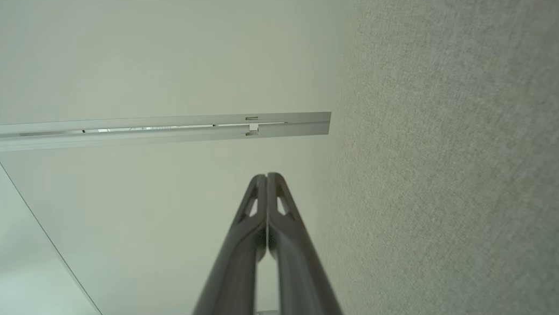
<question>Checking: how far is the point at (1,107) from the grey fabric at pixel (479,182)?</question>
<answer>The distance is about 99.7 cm.</answer>
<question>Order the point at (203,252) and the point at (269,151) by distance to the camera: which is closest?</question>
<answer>That's the point at (269,151).</answer>
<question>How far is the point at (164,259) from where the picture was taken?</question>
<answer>I'd say 101.0 cm.</answer>
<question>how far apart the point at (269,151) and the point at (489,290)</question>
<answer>Estimated: 67.9 cm.</answer>
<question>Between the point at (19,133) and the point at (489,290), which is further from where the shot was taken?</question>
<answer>The point at (19,133) is deeper.</answer>
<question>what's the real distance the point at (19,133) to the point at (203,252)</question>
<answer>The distance is about 70.6 cm.</answer>
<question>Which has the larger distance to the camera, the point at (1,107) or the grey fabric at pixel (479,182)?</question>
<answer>The point at (1,107).</answer>
